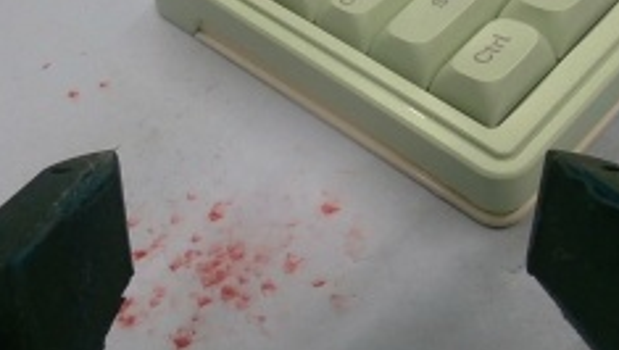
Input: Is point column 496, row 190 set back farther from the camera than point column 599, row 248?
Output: Yes.
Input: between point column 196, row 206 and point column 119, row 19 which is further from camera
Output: point column 119, row 19
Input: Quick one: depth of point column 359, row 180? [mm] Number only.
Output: 152
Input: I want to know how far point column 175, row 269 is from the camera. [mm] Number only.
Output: 152
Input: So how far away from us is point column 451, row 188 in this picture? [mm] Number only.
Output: 134
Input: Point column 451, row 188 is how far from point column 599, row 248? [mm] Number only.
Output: 50
